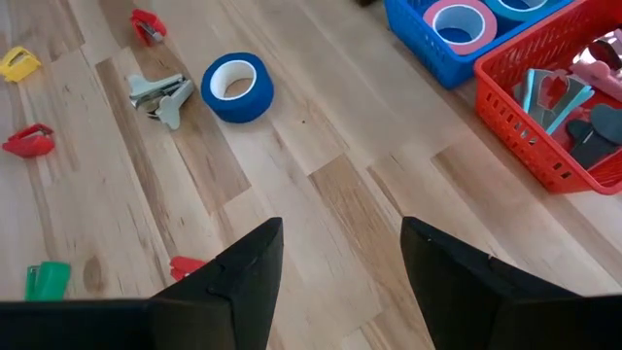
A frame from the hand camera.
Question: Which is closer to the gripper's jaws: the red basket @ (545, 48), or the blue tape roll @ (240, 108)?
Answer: Closest is the blue tape roll.

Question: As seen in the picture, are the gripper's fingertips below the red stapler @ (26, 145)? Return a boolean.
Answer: True.

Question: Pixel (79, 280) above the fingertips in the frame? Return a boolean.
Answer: False.

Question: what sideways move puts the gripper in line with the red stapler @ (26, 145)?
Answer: Best guess: 0.294 metres left.

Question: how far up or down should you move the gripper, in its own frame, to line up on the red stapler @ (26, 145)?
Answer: The up/down move of the end effector in its own frame that lines it up with the red stapler @ (26, 145) is 0.022 metres down.

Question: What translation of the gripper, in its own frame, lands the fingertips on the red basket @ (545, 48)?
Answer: In the gripper's frame, the offset from the fingertips to the red basket @ (545, 48) is 0.165 metres right, 0.065 metres up and 0.163 metres forward.

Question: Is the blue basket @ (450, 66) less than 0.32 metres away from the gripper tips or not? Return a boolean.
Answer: true

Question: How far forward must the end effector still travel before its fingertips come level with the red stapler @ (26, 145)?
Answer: 0.199 metres in the pointing direction.

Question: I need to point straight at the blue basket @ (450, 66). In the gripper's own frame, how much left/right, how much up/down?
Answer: The gripper should go 0.090 metres right and 0.051 metres up.

